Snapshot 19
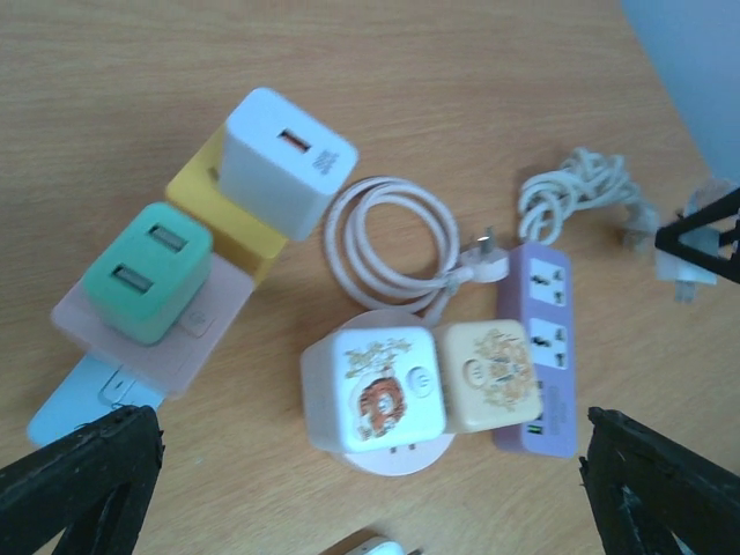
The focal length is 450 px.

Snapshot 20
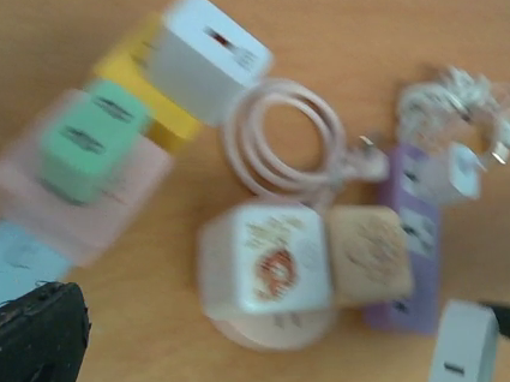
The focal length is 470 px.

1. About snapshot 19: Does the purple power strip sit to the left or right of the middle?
Right.
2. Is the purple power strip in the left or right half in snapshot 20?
Right.
